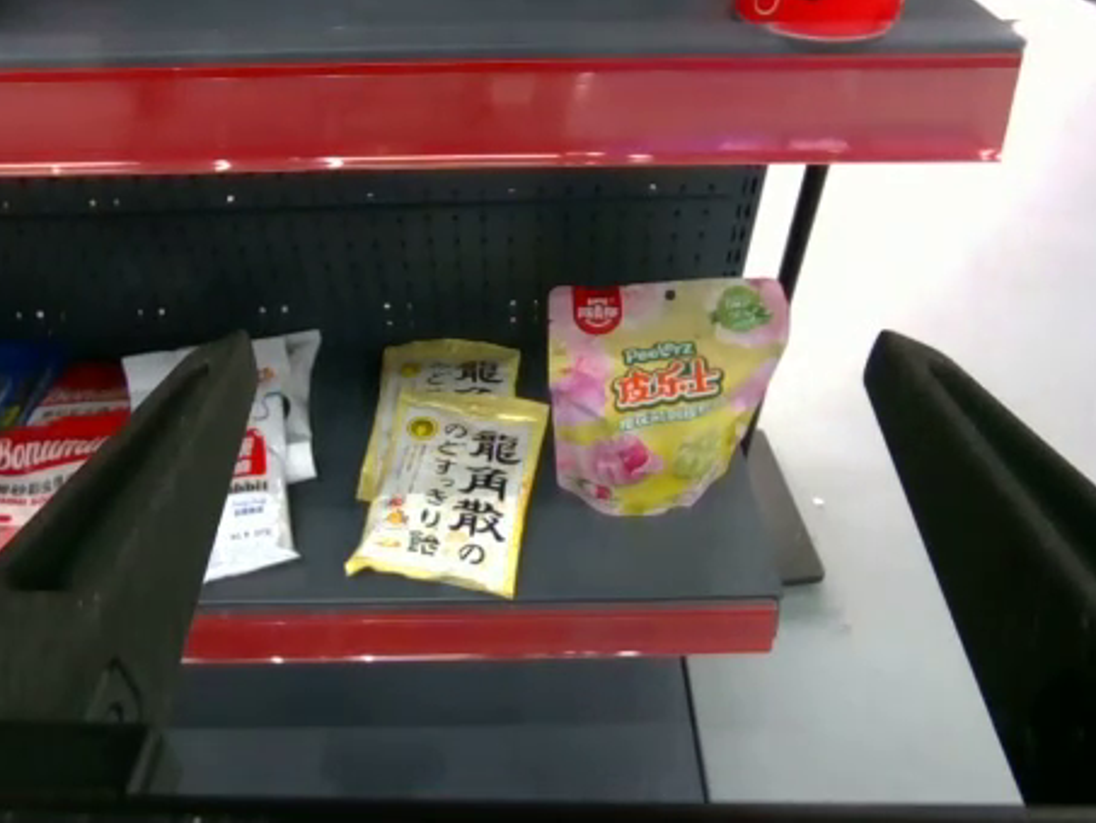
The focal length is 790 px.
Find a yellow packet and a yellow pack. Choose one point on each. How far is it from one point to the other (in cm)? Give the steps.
Yellow packet: at (446, 509), depth ≈ 64.3 cm
Yellow pack: at (668, 347), depth ≈ 57.3 cm
Difference across the image ≈ 20.9 cm
Depth difference = 64.3 - 57.3 = 7.0 cm
Straight-line distance = sqrt(difference across the image^2 + depth difference^2) = sqrt(20.9^2 + 7.0^2) = 22.0 cm
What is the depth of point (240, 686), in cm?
100.1
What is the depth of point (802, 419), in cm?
139.0
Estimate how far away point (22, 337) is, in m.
0.81
